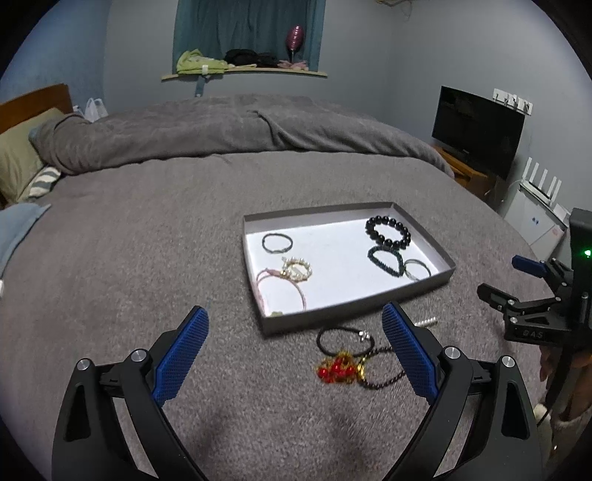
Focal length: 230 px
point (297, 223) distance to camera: 15.1 inches
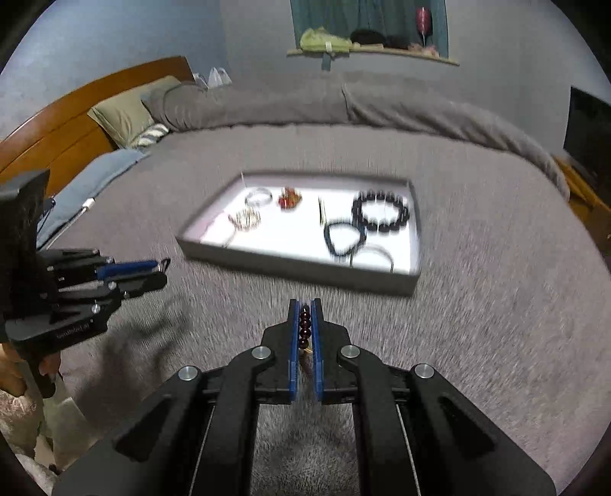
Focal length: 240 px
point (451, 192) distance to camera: 13.4 inches
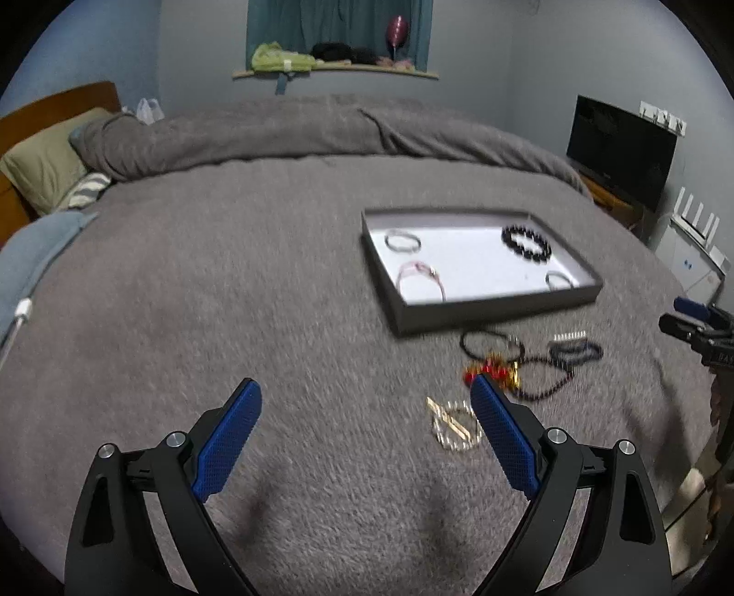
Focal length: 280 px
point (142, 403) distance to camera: 6.9 inches
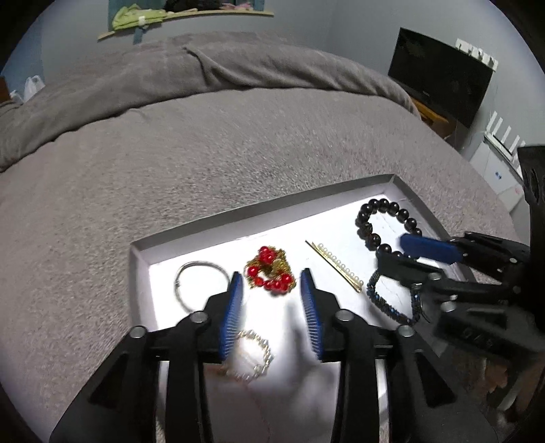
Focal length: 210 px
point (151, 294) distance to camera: 5.8 inches
